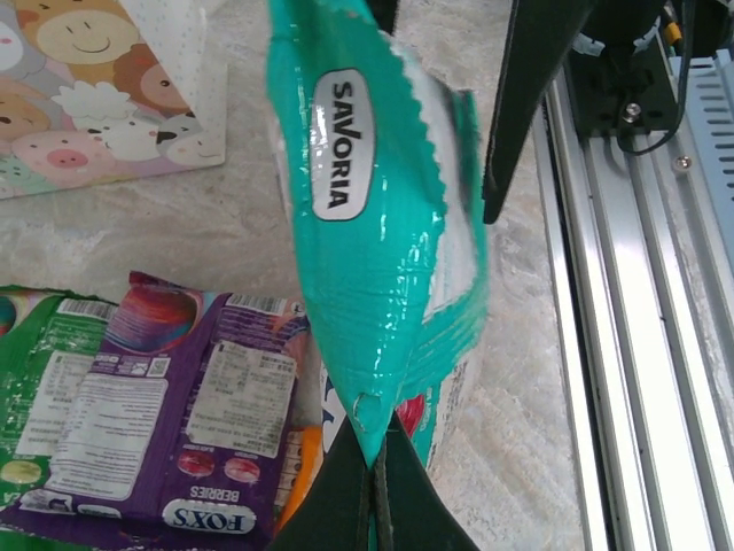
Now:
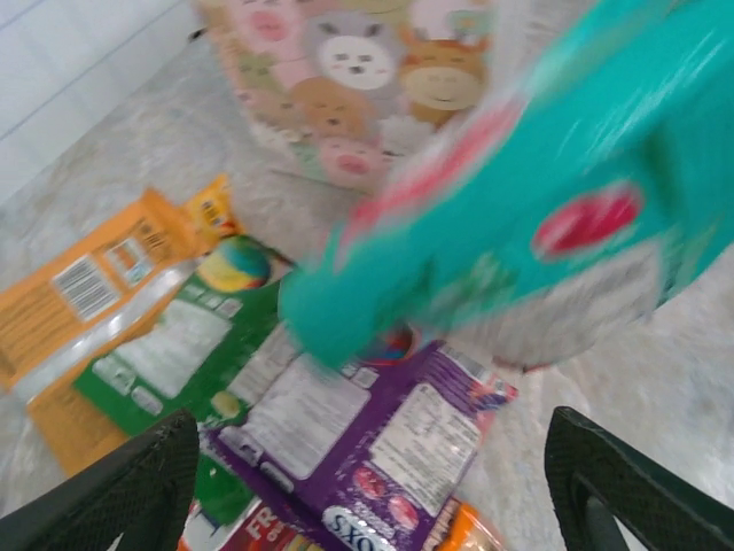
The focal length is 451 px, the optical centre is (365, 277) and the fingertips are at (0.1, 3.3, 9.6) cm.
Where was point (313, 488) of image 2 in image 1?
[141, 500]
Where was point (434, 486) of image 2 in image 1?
[263, 430]
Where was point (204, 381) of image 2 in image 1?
out of view
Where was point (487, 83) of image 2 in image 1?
[129, 16]
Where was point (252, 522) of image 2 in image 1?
out of view
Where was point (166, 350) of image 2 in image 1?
out of view
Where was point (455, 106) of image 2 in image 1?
[117, 52]
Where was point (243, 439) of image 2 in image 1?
[45, 496]
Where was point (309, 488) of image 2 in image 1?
[136, 502]
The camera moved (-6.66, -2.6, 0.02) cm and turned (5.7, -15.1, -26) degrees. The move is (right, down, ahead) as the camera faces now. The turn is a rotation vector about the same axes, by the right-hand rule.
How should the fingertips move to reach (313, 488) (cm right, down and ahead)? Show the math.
In image 1: (141, 500)
Lens distortion: small
With the camera's turn undone = (141, 500) rotated by (-5.7, 15.1, 26) degrees = (189, 439)
Disparity in x = 189 - 313 = -124 px
Pixels from centre = 189 - 365 = -176 px
Depth = (focal length × move right - pixels from centre × move ahead) / disparity = (451 × (-6.66) - (-176) × 0.02) / (-124) = (-3003.66 - (-3.52)) / (-124) = -3000.14 / (-124) = 24.2 cm
Right of the camera = (x - centre x) × depth / focal length = (313 - 365) × 24.2 / 451 = -2.8 cm
Down from the camera = (y - centre y) × depth / focal length = (488 - 277) × 24.2 / 451 = 11.3 cm
Offset = (right, down, depth) - fingertips = (-2.8, 11.3, 24.2) - (0.1, 3.3, 9.6) = (-2.9, 8.0, 14.6) cm
Is that point where the fingertips would close? no
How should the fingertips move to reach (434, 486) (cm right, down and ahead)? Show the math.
In image 1: (263, 430)
Lens distortion: small
With the camera's turn undone = (263, 430) rotated by (-5.7, 15.1, 26) degrees = (312, 438)
Disparity in x = 312 - 434 = -122 px
Pixels from centre = 312 - 365 = -53 px
Depth = (focal length × move right - pixels from centre × move ahead) / disparity = (451 × (-6.66) - (-53) × 0.02) / (-122) = (-3003.66 - (-1.06)) / (-122) = -3002.6 / (-122) = 24.6 cm
Right of the camera = (x - centre x) × depth / focal length = (434 - 365) × 24.6 / 451 = 3.8 cm
Down from the camera = (y - centre y) × depth / focal length = (486 - 277) × 24.6 / 451 = 11.4 cm
Offset = (right, down, depth) - fingertips = (3.8, 11.4, 24.6) - (0.1, 3.3, 9.6) = (3.7, 8.1, 15.0) cm
Is that point where the fingertips would close? no
